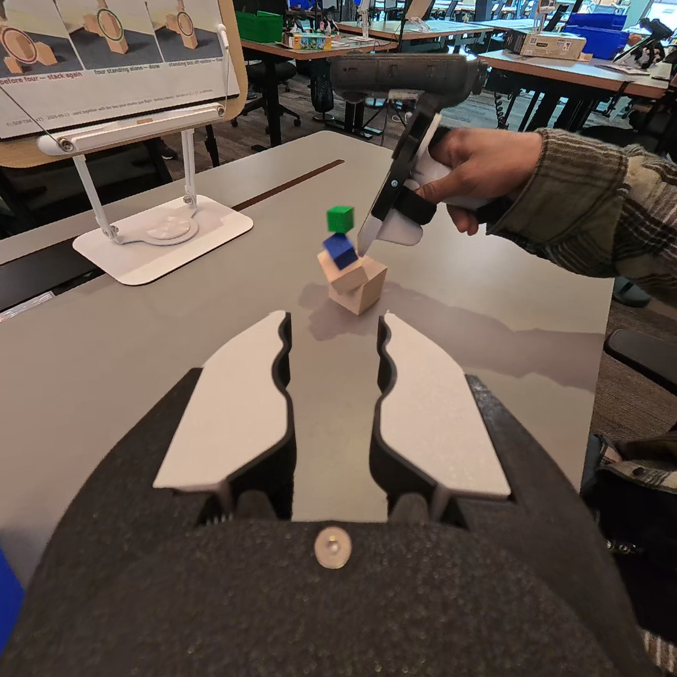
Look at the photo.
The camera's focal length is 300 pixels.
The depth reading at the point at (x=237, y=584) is 1.8 inches.
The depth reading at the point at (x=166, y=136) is 107.4 inches.
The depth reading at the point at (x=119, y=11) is 11.9 inches.
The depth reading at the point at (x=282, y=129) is 121.1 inches.
